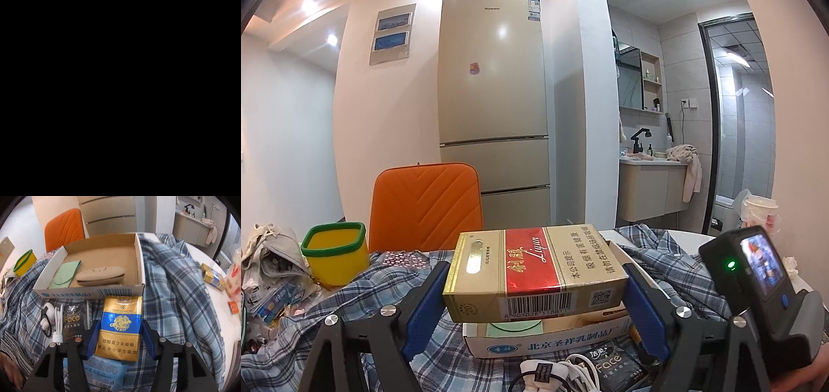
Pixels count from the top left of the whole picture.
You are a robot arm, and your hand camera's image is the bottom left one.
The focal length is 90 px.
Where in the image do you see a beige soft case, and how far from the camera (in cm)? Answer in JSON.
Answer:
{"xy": [101, 275], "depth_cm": 11.8}

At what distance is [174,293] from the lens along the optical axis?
0.137 m

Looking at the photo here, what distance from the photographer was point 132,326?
10.5 centimetres

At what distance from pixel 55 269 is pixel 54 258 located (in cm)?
3.6

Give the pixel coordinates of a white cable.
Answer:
[59,321]

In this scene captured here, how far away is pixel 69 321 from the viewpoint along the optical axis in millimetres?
117

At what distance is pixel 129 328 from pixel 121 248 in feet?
0.705

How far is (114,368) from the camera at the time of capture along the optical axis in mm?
80

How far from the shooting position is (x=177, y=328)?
0.108 m

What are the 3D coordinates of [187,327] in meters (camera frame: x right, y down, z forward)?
(0.098, 0.043, 0.103)

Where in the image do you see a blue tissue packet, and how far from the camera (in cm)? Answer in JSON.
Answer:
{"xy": [105, 372], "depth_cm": 7.6}

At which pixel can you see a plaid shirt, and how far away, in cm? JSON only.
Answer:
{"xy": [173, 286], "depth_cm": 14.0}

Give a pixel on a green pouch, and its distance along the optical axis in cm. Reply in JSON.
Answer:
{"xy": [66, 274], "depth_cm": 19.2}

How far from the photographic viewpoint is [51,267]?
19.8 centimetres

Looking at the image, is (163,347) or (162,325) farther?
(162,325)

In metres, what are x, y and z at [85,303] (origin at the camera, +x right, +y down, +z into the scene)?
(-0.052, 0.009, 0.133)

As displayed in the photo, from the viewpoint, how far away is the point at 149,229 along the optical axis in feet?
3.198

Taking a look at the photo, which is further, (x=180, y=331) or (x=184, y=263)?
(x=184, y=263)

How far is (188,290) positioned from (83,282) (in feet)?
0.512

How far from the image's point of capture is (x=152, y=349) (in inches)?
2.66

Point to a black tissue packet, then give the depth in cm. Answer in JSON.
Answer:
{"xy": [72, 321], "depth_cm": 11.7}

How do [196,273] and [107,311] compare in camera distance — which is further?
[196,273]
